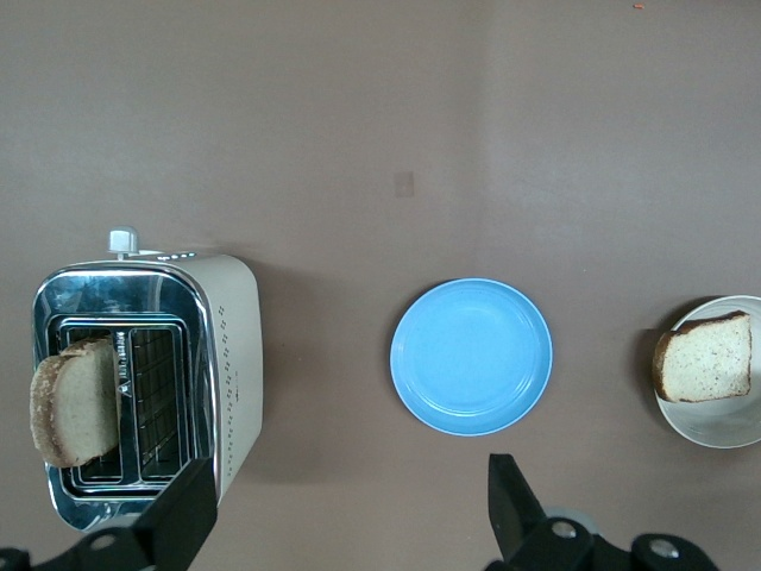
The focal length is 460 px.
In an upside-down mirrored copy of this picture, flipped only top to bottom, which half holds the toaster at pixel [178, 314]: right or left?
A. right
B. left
B.

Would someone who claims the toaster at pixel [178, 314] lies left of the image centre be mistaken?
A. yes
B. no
B.

